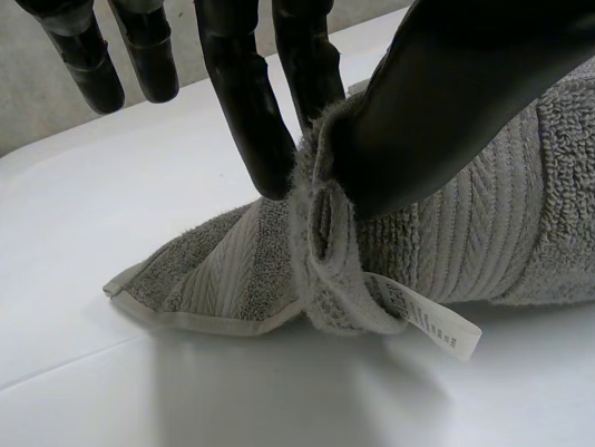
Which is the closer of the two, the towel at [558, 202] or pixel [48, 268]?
the towel at [558, 202]

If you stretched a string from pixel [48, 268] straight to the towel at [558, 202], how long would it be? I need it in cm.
33.8 centimeters

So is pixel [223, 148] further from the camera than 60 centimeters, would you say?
no

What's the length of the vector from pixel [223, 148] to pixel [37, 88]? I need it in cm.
40.6 centimeters

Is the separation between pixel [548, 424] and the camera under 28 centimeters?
yes

